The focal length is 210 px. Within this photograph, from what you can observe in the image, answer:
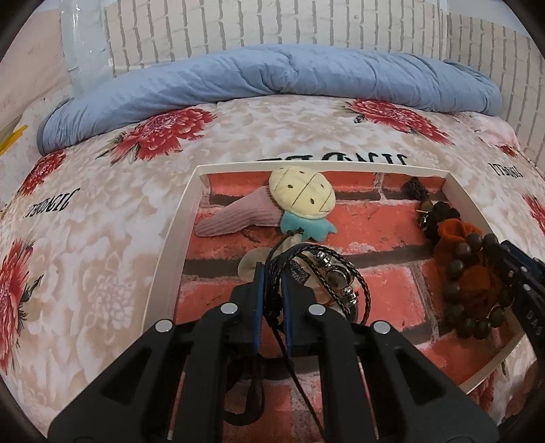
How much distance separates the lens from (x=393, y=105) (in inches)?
19.85

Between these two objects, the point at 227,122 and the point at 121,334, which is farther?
the point at 227,122

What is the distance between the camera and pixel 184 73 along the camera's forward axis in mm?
437

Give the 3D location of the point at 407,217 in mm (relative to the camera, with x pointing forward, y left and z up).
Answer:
(197, -148, -1)

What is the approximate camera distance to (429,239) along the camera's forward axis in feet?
0.57

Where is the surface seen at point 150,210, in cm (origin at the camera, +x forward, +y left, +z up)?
(21.4, 14.0, 0.8)

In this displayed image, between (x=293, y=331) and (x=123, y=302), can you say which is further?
(x=123, y=302)

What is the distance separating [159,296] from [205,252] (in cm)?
6.0

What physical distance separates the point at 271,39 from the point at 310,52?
0.36 m

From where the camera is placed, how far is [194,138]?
34.8 centimetres

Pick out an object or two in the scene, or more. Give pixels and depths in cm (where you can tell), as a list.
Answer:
- white-rimmed tray [177,235]: 16.0 cm
- floral bedspread [102,218]: 20.8 cm
- black braided bracelet [327,272]
- translucent disc [250,264]

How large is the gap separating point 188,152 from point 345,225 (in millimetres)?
258

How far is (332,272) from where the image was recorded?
4.89 inches

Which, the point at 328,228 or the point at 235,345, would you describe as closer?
the point at 235,345

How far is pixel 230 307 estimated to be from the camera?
76mm

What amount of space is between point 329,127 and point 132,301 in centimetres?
38.3

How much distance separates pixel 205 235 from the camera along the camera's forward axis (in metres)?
0.18

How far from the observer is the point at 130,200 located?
228 mm
